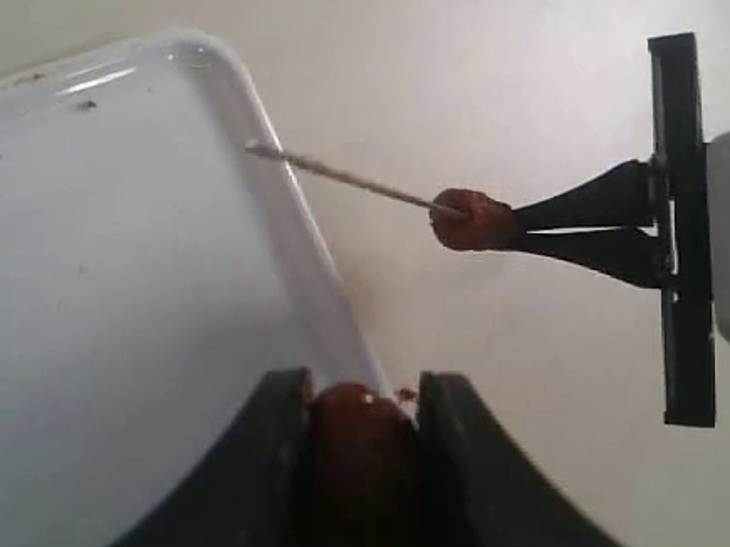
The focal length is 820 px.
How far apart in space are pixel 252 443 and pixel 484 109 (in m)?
0.385

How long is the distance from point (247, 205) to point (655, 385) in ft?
0.954

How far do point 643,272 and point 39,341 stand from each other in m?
0.224

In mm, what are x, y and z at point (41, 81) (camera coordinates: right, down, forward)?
(-125, -74, 316)

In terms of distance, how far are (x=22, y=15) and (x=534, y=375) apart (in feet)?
1.018

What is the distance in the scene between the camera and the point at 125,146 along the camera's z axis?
0.339 meters

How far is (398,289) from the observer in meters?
0.414

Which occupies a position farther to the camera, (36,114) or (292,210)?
(292,210)

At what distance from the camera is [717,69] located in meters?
0.580

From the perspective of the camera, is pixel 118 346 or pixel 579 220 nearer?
pixel 579 220

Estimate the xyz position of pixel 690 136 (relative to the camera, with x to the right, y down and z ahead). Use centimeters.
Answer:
(10.9, -4.6, 27.7)

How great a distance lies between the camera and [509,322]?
453mm

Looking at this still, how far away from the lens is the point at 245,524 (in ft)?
0.261

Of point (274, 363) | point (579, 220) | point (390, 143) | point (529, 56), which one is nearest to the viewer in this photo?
point (579, 220)

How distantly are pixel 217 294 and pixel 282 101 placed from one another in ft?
0.318

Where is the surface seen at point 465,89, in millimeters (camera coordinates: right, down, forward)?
(55, -101, 448)

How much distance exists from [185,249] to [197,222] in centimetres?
1.3

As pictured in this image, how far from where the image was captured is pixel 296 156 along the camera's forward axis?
0.378m

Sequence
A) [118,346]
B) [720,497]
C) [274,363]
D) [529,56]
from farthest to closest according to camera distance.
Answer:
[720,497], [529,56], [274,363], [118,346]

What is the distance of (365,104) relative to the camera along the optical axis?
1.344ft

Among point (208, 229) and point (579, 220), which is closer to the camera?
point (579, 220)

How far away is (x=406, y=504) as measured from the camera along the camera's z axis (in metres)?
0.107

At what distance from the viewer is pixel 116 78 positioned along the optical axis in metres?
0.338
